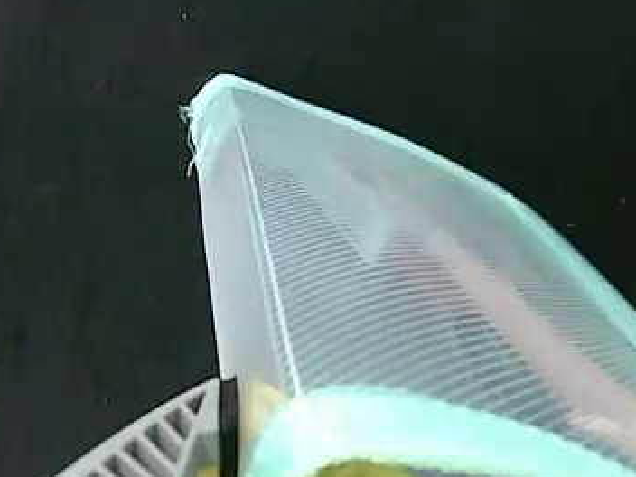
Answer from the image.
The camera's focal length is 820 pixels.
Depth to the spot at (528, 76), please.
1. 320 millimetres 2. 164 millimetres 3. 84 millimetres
1

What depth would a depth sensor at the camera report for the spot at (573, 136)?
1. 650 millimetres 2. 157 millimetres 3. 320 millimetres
3

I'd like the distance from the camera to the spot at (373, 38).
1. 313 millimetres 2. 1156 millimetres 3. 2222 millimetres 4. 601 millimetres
1

